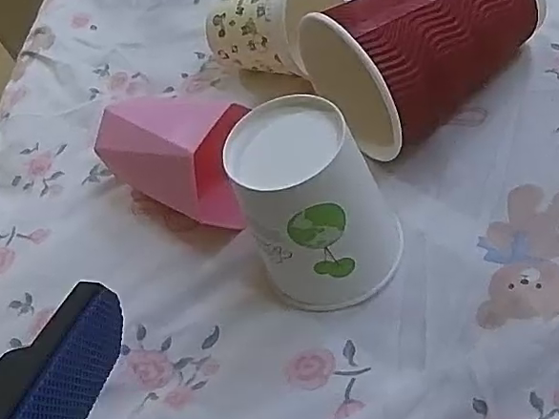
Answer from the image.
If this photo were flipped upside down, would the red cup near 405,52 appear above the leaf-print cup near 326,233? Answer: no
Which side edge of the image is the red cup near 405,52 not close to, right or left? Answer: left
